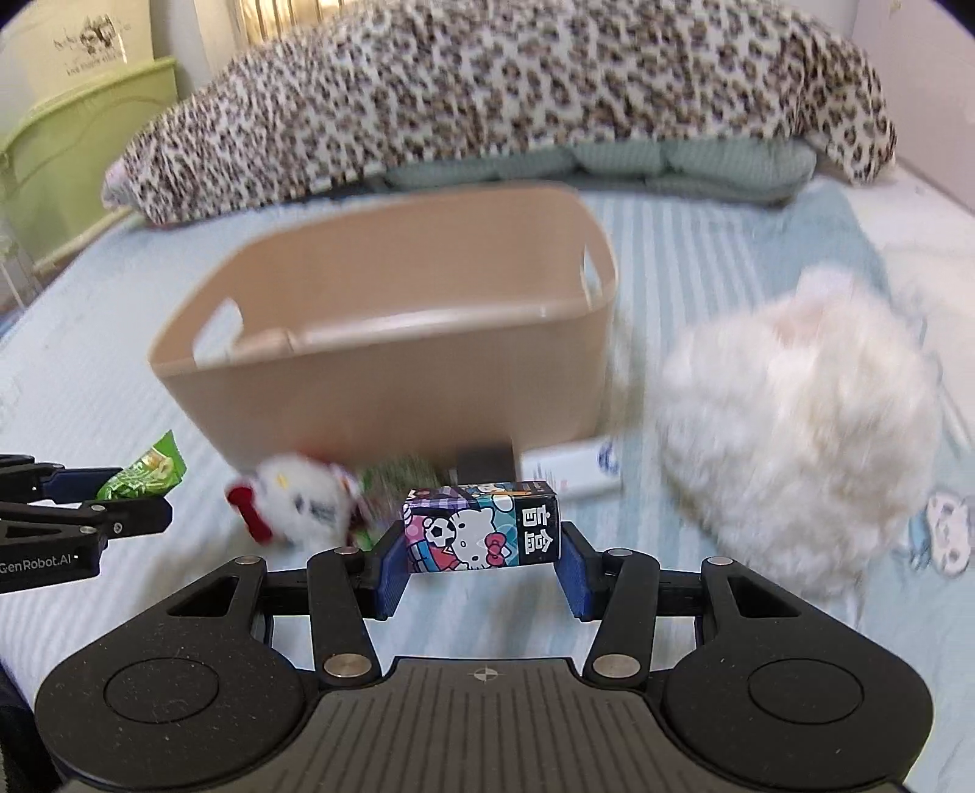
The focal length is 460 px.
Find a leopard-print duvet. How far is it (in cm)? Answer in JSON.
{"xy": [394, 83], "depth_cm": 49.6}
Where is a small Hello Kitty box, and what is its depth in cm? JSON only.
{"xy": [503, 524], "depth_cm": 12.3}
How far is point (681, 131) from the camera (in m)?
0.461
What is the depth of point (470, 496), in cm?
12.6
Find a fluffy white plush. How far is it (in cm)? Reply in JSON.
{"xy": [800, 416], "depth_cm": 17.1}
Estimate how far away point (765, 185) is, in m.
0.505
